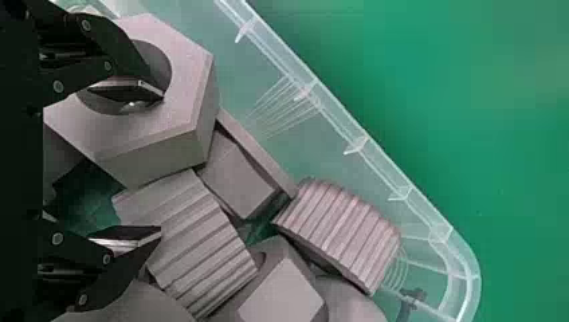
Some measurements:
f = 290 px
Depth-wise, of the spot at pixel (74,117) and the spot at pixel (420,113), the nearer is the spot at pixel (74,117).
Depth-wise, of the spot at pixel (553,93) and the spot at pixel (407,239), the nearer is the spot at pixel (407,239).
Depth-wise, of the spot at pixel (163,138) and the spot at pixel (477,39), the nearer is the spot at pixel (163,138).
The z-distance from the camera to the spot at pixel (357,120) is 365 mm.
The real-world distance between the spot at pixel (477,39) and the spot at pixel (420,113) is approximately 188 mm.
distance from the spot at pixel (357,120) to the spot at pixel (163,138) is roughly 268 mm
